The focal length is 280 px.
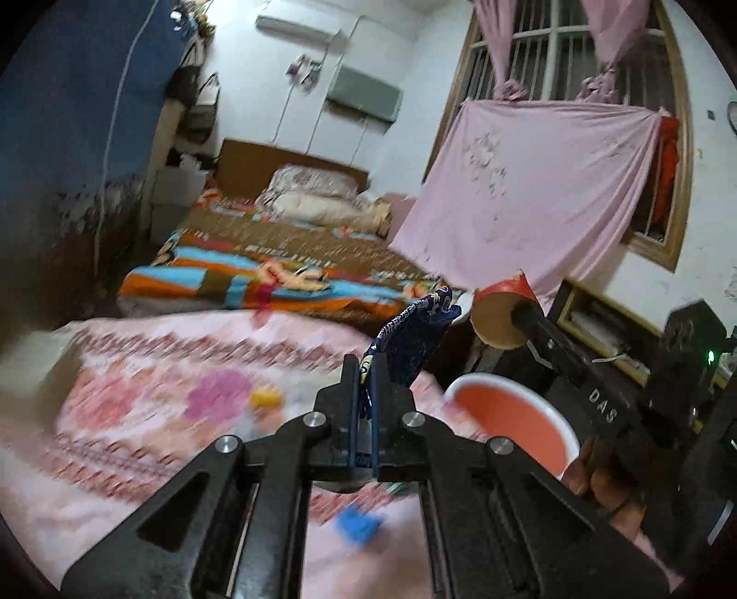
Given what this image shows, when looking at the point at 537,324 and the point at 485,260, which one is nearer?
the point at 537,324

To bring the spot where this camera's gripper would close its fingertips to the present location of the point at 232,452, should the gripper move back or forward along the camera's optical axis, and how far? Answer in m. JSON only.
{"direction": "back", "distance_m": 0.069}

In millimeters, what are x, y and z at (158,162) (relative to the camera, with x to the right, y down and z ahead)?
(-1515, -968, 1521)

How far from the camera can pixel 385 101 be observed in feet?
7.633

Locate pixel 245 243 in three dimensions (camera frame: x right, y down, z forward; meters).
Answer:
(-0.507, -0.216, 1.129)

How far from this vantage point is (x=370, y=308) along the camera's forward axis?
2.665 feet

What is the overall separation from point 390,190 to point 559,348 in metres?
2.437

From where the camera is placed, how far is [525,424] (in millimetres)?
464

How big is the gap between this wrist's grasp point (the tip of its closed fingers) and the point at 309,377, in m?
0.161

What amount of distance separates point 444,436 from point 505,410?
0.541 meters

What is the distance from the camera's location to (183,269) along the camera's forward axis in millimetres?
578

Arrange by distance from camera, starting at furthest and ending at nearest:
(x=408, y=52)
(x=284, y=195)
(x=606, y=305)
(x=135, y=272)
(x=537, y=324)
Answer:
(x=408, y=52)
(x=284, y=195)
(x=606, y=305)
(x=135, y=272)
(x=537, y=324)

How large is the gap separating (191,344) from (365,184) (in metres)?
2.670

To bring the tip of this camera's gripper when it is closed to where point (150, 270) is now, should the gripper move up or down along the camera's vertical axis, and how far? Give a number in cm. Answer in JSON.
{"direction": "up", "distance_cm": 8.9}

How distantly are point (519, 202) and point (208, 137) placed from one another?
8.017ft

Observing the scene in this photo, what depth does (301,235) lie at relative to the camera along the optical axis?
157.4 cm

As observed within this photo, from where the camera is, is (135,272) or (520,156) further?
(520,156)

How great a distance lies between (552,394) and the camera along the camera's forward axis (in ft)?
3.199

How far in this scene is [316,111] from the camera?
2228 millimetres

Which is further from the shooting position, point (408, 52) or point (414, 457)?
point (408, 52)

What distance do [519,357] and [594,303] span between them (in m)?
0.334

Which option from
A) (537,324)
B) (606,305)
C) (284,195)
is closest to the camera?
(537,324)

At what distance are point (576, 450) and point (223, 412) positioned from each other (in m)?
0.526

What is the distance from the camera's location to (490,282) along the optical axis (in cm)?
136.7

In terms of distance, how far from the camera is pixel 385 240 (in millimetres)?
2321

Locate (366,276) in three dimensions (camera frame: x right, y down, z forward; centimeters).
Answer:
(1.2, -7.2, 119.0)

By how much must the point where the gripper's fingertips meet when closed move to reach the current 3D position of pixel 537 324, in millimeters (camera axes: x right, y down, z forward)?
(112, -15, 27)
